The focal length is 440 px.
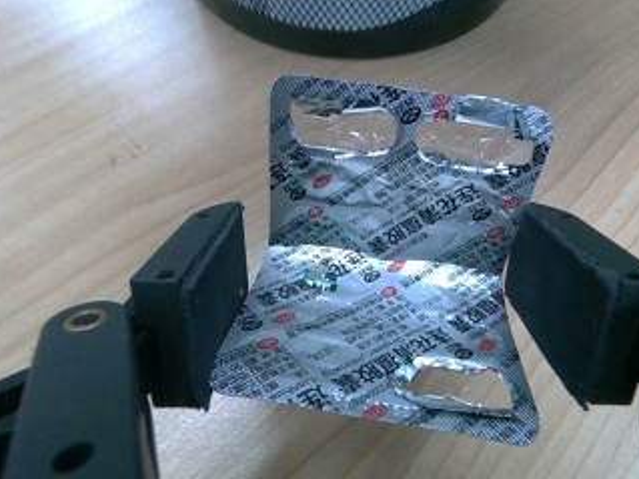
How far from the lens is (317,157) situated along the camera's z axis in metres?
0.110

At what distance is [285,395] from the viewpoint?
8.6cm

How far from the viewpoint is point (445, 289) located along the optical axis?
10.6 centimetres

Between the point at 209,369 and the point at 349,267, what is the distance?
0.044 meters

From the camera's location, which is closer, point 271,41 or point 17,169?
point 17,169

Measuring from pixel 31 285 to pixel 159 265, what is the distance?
0.366 ft

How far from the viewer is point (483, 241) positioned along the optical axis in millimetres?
108

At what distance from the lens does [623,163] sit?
17.6 cm

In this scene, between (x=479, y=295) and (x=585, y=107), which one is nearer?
(x=479, y=295)

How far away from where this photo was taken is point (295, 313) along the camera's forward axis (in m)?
0.102

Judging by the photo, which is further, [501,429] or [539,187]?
[539,187]

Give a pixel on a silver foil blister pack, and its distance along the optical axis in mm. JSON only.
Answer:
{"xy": [381, 211], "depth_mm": 111}

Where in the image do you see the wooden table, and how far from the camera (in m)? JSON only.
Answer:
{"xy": [49, 129], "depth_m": 0.192}

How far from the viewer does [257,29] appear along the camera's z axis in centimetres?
20.6

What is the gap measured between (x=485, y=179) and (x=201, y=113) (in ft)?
0.443

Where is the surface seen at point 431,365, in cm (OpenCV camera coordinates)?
(2.4, 2.7, 9.1)

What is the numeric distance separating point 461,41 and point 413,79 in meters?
0.037

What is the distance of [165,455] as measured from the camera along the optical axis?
135 mm

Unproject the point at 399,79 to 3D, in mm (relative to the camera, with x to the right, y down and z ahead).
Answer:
(37, -74, 199)
